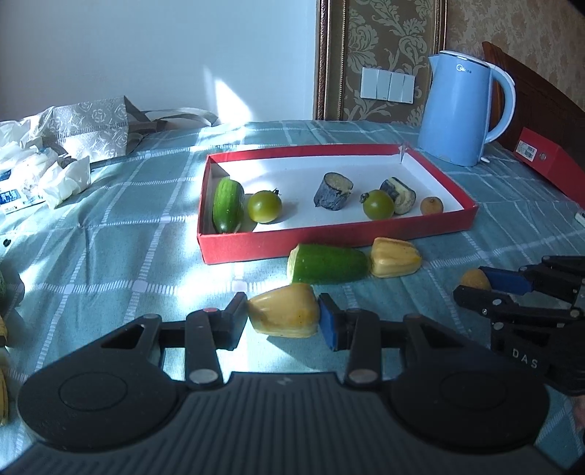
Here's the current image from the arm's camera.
Who's closer to the camera, point (93, 182) or point (230, 256)?
point (230, 256)
need distance point (230, 256) to point (412, 310)
Report lengths in centimeters.
16.4
What depth would a depth sensor at the camera report for point (104, 114)? Report lengths in centimeters.
39.6
How far is point (412, 310) from where the picture was taken? Report lengths in centimeters.
20.3
Okay, point (300, 246) versus point (224, 75): which one's closer to the camera?
point (300, 246)
Measure point (104, 114) to point (93, 182), straight line. Report lengths in centimeters.
13.7
